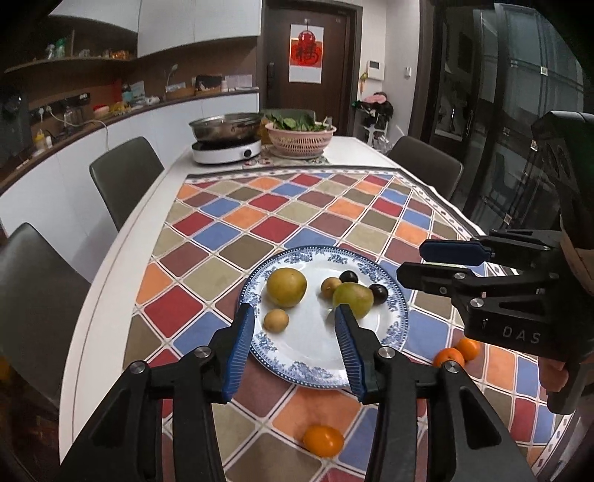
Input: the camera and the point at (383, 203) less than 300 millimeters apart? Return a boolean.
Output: False
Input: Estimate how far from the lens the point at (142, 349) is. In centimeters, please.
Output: About 21.9 centimeters
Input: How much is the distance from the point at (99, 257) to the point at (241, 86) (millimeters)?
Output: About 1722 millimeters
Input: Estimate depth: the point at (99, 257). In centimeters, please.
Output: About 80.7 centimeters
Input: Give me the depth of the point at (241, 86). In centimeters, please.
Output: About 156.7 centimeters
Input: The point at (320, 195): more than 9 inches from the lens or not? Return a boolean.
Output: True
